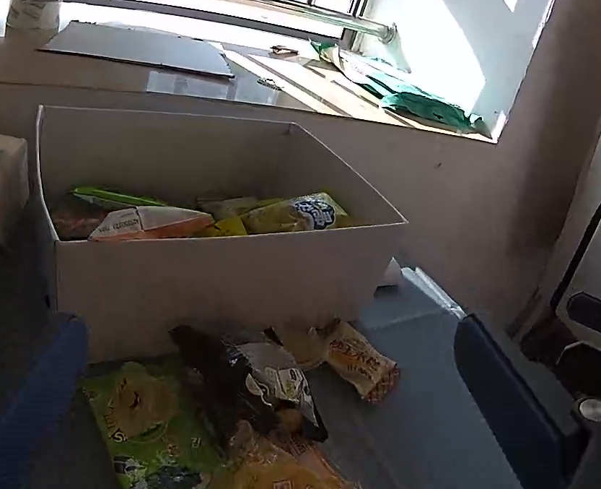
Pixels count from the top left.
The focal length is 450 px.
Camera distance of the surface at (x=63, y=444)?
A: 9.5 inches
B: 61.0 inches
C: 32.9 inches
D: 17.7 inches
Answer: A
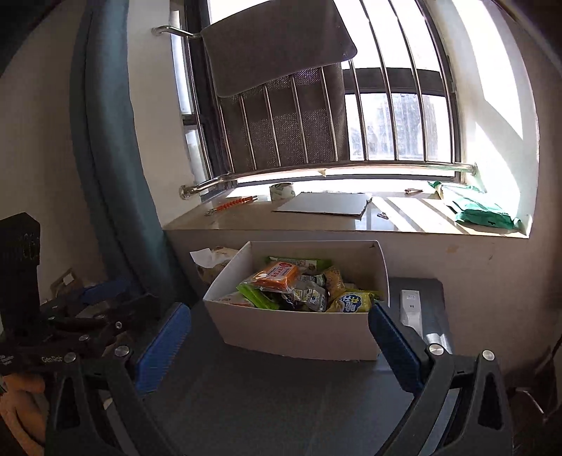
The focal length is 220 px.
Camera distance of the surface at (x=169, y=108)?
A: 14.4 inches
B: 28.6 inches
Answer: B
